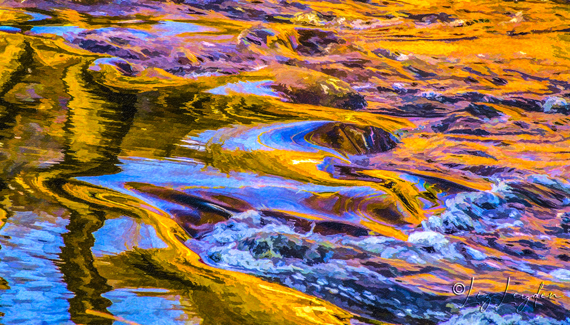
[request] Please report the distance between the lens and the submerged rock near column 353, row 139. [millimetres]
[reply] 2364 mm.
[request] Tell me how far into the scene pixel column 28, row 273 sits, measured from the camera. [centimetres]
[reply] 161.8 cm, roughly.
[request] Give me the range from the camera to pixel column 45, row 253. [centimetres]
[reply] It's roughly 167.5 cm from the lens.
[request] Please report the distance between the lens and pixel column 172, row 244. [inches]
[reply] Close to 70.7 in.
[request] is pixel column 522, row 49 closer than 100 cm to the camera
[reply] No
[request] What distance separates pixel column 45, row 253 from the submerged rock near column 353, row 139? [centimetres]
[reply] Approximately 133.7 cm.
